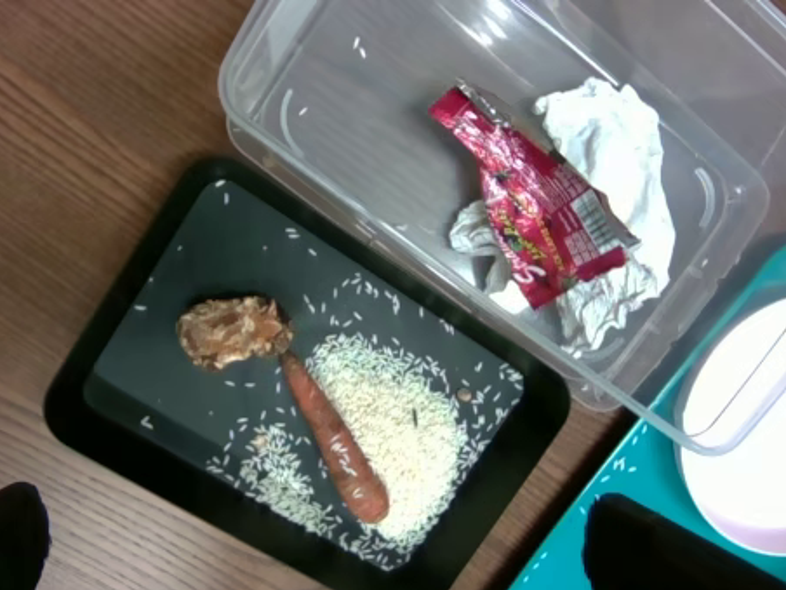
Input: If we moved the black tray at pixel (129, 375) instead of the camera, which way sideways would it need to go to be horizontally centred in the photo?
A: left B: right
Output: B
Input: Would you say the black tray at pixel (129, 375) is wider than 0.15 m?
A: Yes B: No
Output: A
